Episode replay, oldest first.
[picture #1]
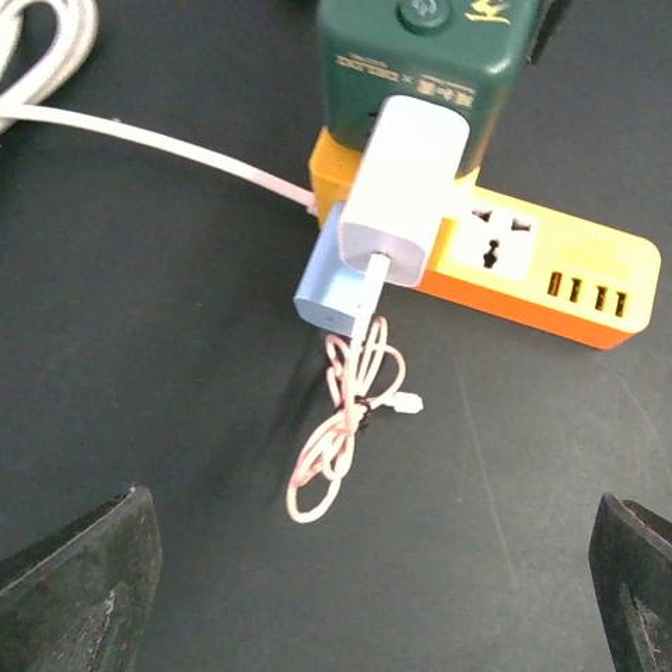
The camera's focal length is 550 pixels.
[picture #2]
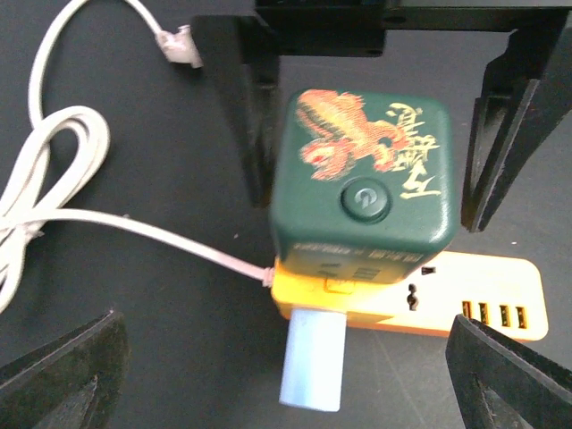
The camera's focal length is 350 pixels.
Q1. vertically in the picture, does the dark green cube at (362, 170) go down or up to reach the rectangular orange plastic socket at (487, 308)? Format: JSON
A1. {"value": "down"}

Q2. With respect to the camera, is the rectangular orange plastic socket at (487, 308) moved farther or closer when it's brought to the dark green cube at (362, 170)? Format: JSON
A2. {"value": "closer"}

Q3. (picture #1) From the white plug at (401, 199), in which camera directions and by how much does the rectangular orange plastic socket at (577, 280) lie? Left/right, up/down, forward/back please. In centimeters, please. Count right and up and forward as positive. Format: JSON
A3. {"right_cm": 8.9, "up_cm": -1.1, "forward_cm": 10.6}

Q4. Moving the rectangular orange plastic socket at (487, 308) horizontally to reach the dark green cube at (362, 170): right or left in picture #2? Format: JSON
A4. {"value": "left"}

